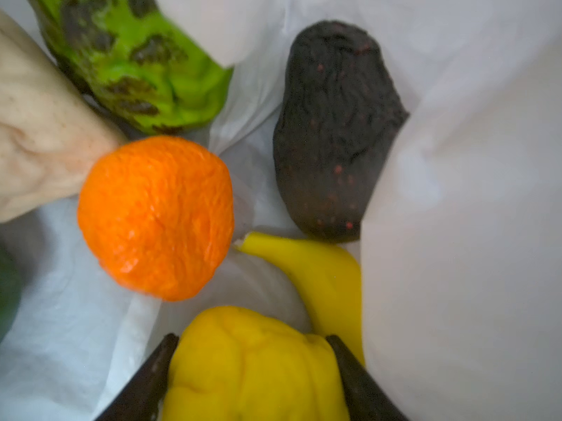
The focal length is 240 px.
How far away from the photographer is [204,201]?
8.0 centimetres

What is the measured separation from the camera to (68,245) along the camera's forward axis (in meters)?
0.093

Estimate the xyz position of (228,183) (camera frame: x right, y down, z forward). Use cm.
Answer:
(-2.1, -1.0, 8.9)

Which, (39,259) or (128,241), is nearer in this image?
(128,241)

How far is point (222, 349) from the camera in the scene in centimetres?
7.1

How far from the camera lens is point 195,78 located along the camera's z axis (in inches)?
2.96

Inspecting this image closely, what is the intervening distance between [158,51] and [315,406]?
10.5cm

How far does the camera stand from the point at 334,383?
7.4cm

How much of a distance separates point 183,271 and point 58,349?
0.070m

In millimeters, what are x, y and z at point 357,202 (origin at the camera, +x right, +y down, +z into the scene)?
(25, -3, 83)

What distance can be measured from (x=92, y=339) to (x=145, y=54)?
4.19 inches

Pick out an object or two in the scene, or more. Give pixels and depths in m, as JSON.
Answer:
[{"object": "yellow lemon", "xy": [253, 371], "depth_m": 0.068}, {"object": "banana", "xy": [325, 276], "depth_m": 0.105}, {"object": "black fruit", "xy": [332, 132], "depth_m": 0.083}]

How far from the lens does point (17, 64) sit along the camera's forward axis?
6.2cm

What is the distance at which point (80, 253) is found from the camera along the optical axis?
94 mm

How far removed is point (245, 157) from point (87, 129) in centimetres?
6.3

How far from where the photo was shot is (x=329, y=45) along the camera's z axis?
0.084 metres

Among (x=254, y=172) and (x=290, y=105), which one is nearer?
(x=290, y=105)
